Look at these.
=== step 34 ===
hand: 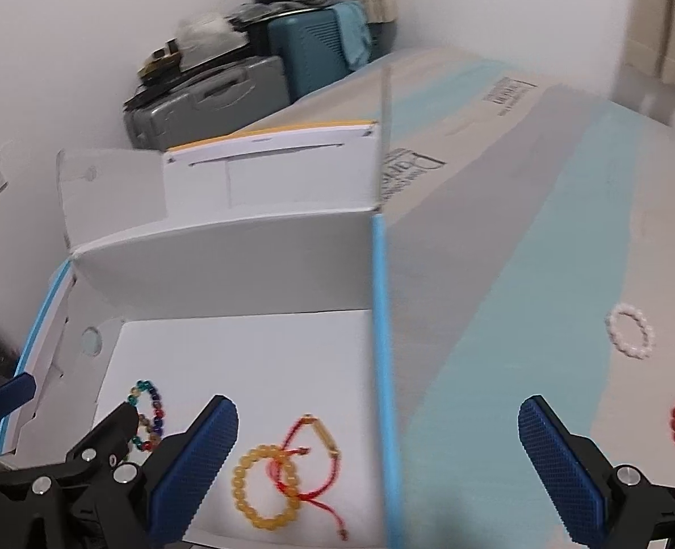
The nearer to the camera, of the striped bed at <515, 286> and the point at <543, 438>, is the point at <543, 438>.
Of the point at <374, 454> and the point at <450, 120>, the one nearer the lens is the point at <374, 454>.
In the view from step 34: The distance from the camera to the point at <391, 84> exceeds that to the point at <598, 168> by 0.34 meters.
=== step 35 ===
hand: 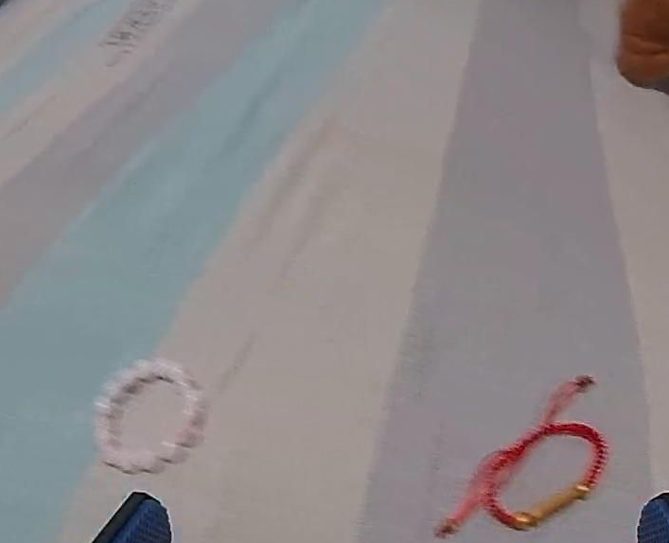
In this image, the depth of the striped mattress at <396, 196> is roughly 0.46 meters.
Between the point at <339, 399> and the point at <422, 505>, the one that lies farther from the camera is the point at <339, 399>.
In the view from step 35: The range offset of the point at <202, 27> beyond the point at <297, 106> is 0.21 meters.
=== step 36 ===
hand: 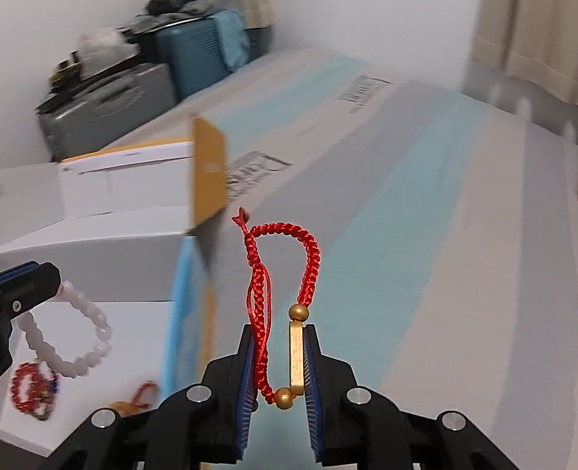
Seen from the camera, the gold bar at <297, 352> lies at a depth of 0.11 meters.
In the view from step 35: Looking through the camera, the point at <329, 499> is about 0.26 meters away.
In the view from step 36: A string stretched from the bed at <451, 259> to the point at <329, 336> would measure 0.24 meters.
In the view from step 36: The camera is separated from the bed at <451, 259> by 0.43 meters.
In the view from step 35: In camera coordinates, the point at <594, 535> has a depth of 0.23 meters.
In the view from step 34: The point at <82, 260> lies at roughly 0.31 meters from the camera.
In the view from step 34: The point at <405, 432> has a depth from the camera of 0.26 meters.
